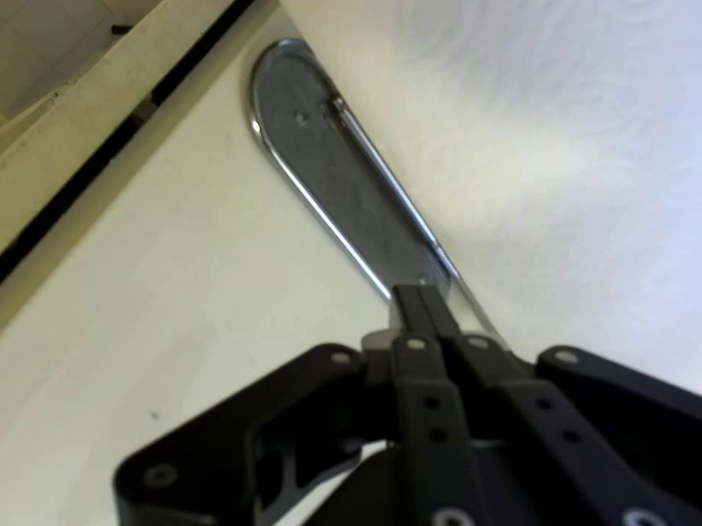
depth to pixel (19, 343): 0.157 m
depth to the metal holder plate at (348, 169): 0.264 m
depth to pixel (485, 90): 0.183 m
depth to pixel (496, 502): 0.083 m
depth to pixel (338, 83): 0.191 m
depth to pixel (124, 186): 0.182 m
